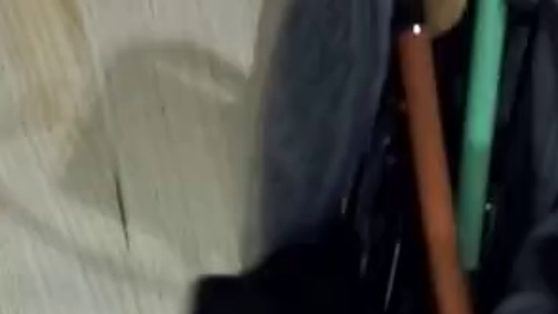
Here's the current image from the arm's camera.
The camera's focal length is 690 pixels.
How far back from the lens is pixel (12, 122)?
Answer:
The camera is separated from pixel (12, 122) by 10.4 inches.
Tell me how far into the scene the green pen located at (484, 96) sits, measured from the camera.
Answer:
Looking through the camera, the green pen located at (484, 96) is about 9.0 inches away.
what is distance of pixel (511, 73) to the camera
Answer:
Pixel (511, 73) sits 9.2 inches from the camera.
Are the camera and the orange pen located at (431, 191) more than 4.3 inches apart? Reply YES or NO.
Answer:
YES
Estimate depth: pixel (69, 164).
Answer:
The image puts pixel (69, 164) at a depth of 10.6 inches.
